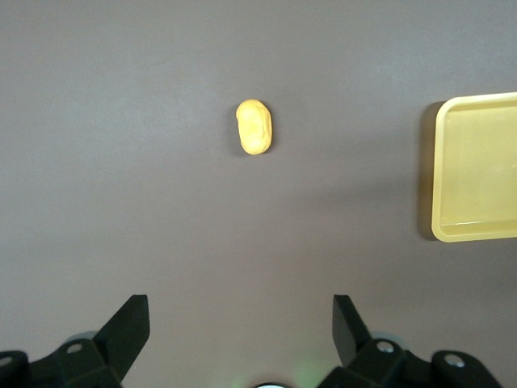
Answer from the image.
Q: How far is it from the fingertips to the small oblong yellow-orange potato at (254, 116) in cm? Digits only.
A: 39.7
